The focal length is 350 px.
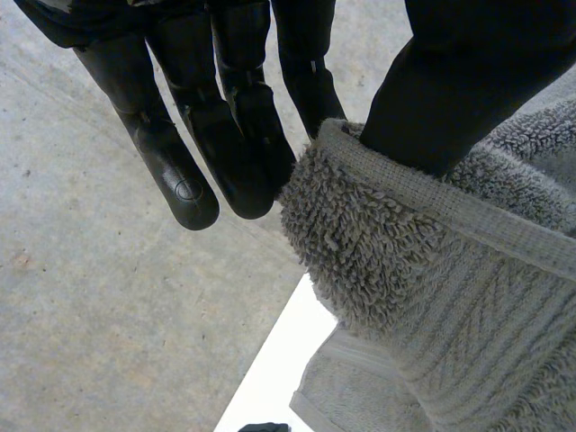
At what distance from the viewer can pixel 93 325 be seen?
1.864ft

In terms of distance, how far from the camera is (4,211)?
1.820 feet

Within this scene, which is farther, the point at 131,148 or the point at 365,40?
the point at 365,40

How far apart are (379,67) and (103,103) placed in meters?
0.589

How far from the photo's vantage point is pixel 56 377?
1.782 feet

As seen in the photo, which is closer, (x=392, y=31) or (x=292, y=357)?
(x=292, y=357)

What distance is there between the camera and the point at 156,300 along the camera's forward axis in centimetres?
60.2

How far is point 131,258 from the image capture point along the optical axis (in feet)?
1.968

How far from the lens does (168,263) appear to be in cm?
61.7

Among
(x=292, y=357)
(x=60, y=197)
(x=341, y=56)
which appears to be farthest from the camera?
(x=341, y=56)

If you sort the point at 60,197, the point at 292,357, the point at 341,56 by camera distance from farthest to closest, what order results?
the point at 341,56, the point at 60,197, the point at 292,357

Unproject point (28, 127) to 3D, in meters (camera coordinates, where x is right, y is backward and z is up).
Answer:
(-0.433, -0.582, 0.153)

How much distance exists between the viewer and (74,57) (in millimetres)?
621

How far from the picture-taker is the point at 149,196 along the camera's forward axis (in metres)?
0.623

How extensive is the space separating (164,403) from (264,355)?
0.597 feet

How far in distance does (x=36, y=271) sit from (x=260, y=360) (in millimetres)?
389

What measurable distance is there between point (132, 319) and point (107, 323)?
1.51 inches

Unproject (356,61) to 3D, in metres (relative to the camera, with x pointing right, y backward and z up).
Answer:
(0.154, -0.797, 0.357)

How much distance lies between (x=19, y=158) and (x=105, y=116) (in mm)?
151

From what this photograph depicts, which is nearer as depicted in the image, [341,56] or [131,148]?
[131,148]

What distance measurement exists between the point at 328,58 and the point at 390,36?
182 millimetres

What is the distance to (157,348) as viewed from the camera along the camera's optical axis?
59.1cm

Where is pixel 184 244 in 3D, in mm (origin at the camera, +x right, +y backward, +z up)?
(-187, -629, -45)
